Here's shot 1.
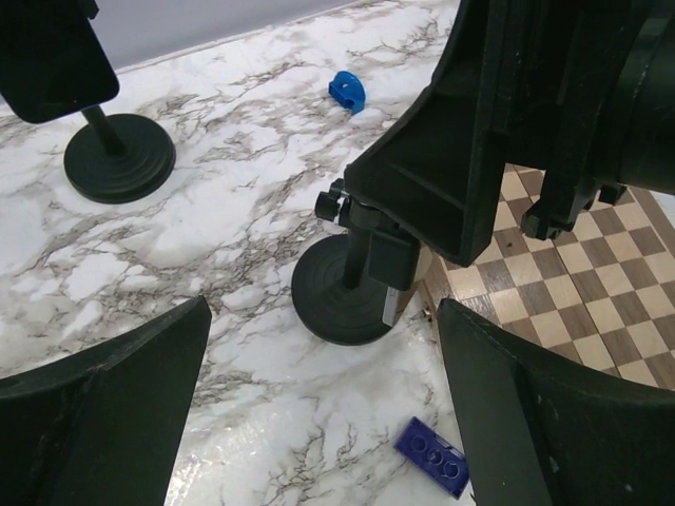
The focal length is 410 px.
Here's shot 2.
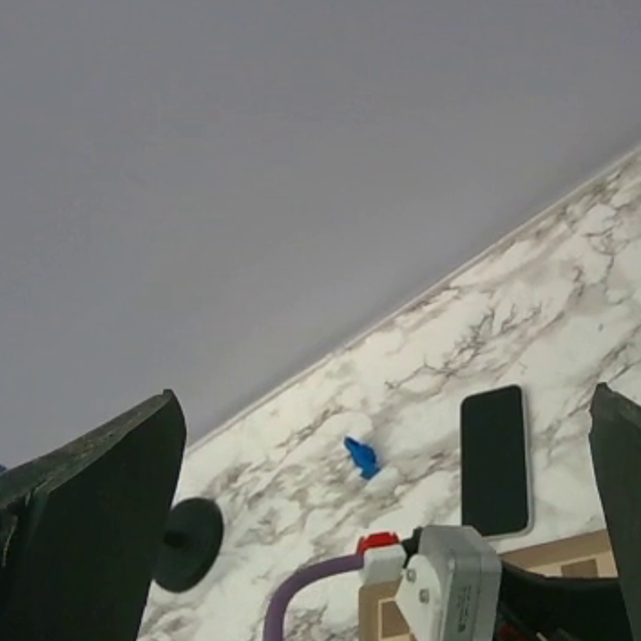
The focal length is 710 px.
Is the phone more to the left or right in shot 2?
right

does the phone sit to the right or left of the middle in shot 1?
left

